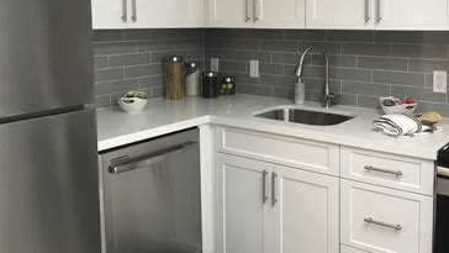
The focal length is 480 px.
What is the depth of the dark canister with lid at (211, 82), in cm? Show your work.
Edge pixels: (210, 70), (210, 98)
True span ≈ 18.2 cm
Apparent span = 98 − 70 = 28 px
Distance from the camera = focal length × true span / apparent span = 480 × 18.2 / 28 = 312.0 cm
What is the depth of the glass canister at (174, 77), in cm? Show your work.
Edge pixels: (173, 55), (174, 100)
True span ≈ 28.6 cm
Apparent span = √((174 − 173)² + (100 − 55)²) = 45 px
Distance from the camera = focal length × true span / apparent span = 480 × 28.6 / 45 = 305.1 cm
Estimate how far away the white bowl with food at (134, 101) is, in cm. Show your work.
Edge pixels: (118, 101), (147, 101)
True span ≈ 16.3 cm
Apparent span = 147 − 118 = 29 px
Distance from the camera = focal length × true span / apparent span = 480 × 16.3 / 29 = 269.8 cm
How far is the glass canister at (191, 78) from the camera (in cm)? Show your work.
Edge pixels: (192, 61), (191, 96)
True span ≈ 23.7 cm
Apparent span = √((192 − 191)² + (96 − 61)²) = 35 px
Distance from the camera = focal length × true span / apparent span = 480 × 23.7 / 35 = 325.0 cm
